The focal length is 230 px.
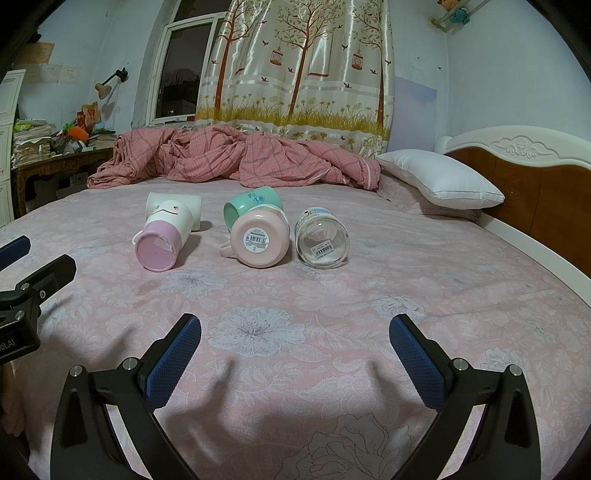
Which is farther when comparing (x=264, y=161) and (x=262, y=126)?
(x=262, y=126)

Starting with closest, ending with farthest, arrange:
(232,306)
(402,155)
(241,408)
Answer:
1. (241,408)
2. (232,306)
3. (402,155)

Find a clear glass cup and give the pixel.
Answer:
[323, 238]

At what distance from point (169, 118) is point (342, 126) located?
3.995 feet

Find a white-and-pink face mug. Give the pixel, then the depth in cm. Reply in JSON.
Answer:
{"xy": [164, 236], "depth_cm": 25.8}

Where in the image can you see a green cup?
(251,205)

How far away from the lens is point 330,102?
1.074 m

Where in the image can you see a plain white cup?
(195, 208)

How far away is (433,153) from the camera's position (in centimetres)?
81.6

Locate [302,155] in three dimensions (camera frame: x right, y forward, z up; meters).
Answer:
(0.031, 1.045, 0.463)

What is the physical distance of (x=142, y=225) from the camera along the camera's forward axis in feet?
1.365

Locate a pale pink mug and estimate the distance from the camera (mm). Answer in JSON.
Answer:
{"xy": [258, 238], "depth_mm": 300}

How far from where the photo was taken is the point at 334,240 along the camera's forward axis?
0.322 meters

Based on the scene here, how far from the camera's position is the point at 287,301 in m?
0.243

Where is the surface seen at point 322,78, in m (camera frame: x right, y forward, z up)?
(0.151, 1.023, 0.982)

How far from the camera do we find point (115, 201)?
58.1 cm

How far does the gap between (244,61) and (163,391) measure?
153.3 centimetres

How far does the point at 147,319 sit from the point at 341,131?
1.291 m

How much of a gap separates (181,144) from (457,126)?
5.450ft

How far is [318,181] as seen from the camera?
1122 millimetres

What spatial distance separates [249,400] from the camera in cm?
12.3

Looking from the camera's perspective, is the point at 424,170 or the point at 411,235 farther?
the point at 424,170
